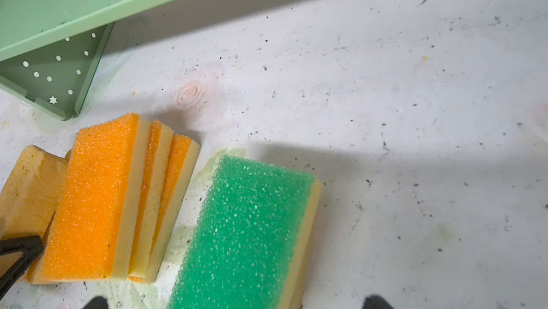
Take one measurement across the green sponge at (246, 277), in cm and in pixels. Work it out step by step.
True size ~ 7.0 cm
Edge pixels: (183, 260), (294, 291)
Size in pixels = sqrt((294 - 183)**2 + (291 - 260)**2) = 115 px
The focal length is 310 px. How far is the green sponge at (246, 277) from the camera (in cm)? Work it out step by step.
Distance from the camera = focal length * true size / size in pixels = 310 * 7.0 / 115 = 18.9 cm
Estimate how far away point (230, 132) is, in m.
0.278
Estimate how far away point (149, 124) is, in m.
0.261
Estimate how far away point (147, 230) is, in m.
0.239
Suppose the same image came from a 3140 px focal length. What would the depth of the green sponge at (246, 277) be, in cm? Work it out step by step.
Distance from the camera = focal length * true size / size in pixels = 3140 * 7.0 / 115 = 191.1 cm
